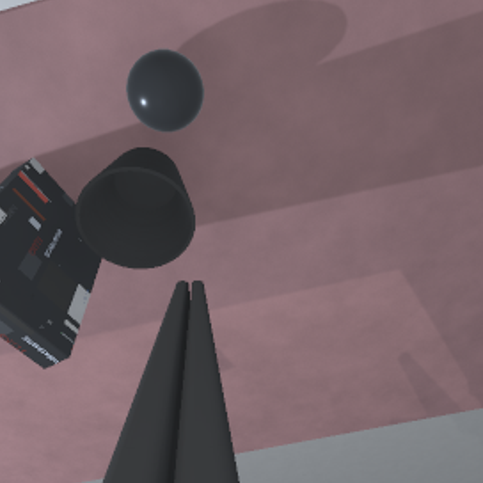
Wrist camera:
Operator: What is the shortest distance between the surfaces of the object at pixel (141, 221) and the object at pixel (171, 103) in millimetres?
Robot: 21
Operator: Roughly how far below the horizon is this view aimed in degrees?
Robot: 56
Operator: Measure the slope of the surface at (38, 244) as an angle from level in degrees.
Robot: 90
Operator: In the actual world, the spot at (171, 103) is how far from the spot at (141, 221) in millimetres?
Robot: 123
